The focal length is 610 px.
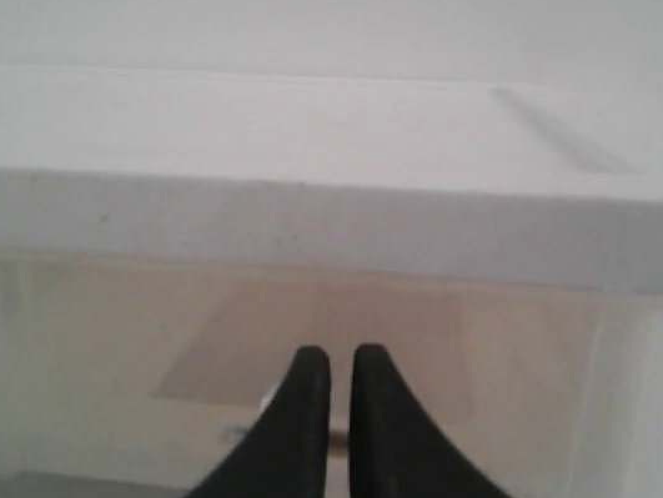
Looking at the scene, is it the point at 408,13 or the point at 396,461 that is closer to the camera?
the point at 396,461

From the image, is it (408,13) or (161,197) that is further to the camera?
(408,13)

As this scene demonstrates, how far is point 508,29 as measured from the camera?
12.95 inches

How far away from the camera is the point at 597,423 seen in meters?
0.140

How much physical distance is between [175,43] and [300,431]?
1.063 ft

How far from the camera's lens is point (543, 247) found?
0.114m

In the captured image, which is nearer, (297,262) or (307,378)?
(307,378)

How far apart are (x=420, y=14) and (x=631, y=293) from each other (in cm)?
25.8

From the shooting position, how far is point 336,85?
12.73 inches

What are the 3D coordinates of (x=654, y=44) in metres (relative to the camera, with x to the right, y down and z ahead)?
(0.170, -0.108, 0.319)

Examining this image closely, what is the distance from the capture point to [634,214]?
0.110 m

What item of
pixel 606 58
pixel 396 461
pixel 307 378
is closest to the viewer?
pixel 396 461

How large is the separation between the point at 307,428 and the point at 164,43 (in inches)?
12.86

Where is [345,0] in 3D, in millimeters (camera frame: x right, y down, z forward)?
(8, -138, 337)

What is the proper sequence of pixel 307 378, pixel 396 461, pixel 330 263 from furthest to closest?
pixel 330 263 → pixel 307 378 → pixel 396 461

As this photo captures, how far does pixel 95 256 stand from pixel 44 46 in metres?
0.302

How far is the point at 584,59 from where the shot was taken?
328mm

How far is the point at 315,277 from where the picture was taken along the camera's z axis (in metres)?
0.127

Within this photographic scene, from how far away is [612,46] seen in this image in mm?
323

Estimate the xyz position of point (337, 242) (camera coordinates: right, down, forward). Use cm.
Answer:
(0.1, -0.1, 12.0)

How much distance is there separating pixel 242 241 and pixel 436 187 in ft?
0.130

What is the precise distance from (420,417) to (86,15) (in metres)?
0.357

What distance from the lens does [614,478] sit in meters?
0.147
